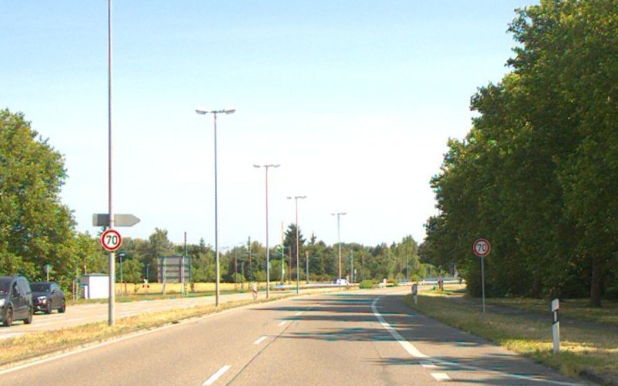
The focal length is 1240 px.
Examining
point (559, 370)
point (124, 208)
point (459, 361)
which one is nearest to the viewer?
point (559, 370)

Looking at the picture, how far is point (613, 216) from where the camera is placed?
48.5 meters

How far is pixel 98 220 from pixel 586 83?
18.7 m

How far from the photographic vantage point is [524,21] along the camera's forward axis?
2414 inches

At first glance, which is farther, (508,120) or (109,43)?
(508,120)

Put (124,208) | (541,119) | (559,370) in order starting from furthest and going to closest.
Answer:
(541,119) > (124,208) > (559,370)

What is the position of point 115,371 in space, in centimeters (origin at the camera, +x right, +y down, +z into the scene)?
(-326, 286, 2101)

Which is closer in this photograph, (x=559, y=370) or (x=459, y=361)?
(x=559, y=370)

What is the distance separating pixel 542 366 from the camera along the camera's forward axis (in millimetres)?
22085

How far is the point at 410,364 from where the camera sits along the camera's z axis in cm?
2270

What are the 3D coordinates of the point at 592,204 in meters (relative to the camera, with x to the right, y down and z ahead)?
(10.94, 0.40, 47.55)

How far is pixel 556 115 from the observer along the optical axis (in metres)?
60.3

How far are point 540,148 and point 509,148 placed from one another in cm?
271

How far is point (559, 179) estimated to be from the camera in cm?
4981

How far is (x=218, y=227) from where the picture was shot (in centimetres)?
6721

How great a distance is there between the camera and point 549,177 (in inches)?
2260

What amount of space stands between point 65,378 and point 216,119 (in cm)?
4886

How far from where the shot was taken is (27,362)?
22.9 meters

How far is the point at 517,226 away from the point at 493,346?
3310 cm

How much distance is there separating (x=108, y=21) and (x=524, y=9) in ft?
95.7

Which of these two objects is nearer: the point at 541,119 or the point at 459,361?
the point at 459,361

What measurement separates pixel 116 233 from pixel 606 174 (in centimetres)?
2019

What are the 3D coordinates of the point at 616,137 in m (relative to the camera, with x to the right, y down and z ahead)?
(11.98, -2.06, 48.07)
